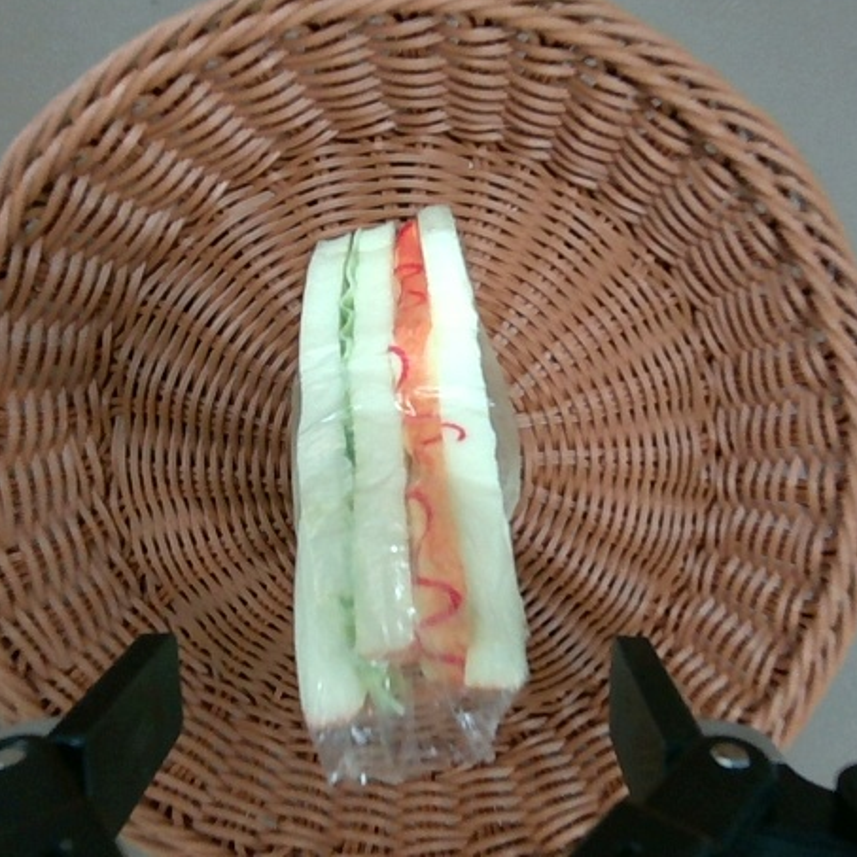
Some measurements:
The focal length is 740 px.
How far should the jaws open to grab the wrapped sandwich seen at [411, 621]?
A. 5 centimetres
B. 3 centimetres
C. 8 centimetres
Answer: A
